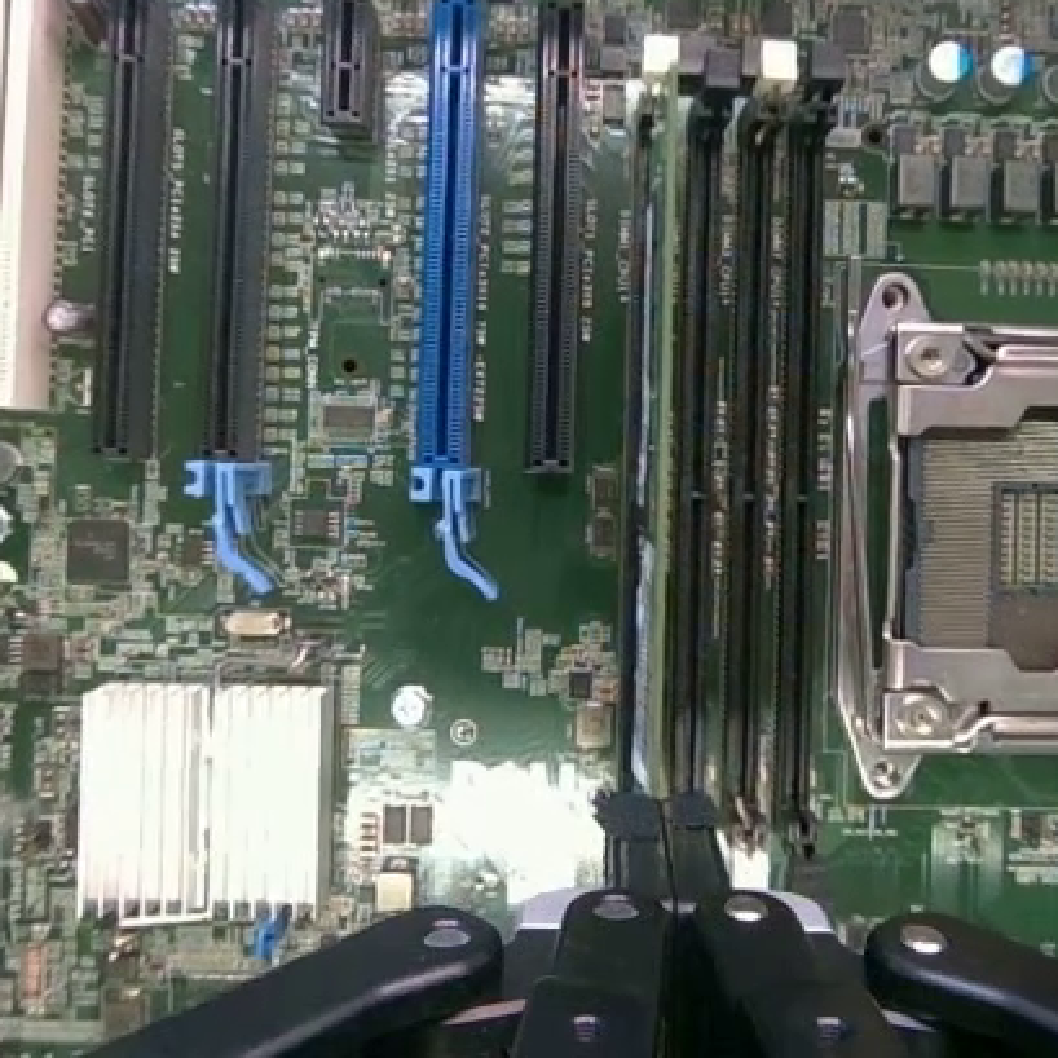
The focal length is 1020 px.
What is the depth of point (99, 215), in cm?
20.1
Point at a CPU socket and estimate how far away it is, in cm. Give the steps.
Location: (1038, 578)
Endpoints: (1040, 752), (1044, 328)
Apparent span = √((1044 - 1040)² + (752 - 328)²) = 424 px
Physical span ≈ 8.4 cm
Depth = focal length × physical span / apparent span = 1020 × 8.4 / 424 = 20.2 cm
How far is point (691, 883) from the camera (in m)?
0.113
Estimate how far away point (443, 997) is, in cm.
8.5
